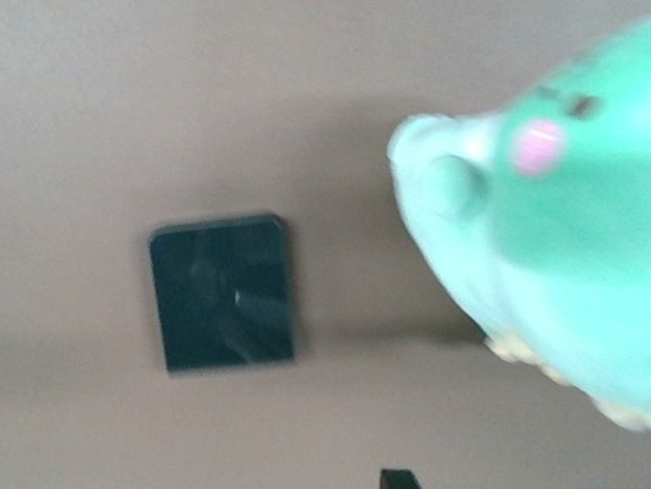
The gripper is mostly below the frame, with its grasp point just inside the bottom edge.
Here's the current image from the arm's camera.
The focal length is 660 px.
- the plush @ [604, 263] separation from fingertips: 0.130 m
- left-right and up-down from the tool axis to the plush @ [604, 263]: 0.116 m to the right / 0.052 m up
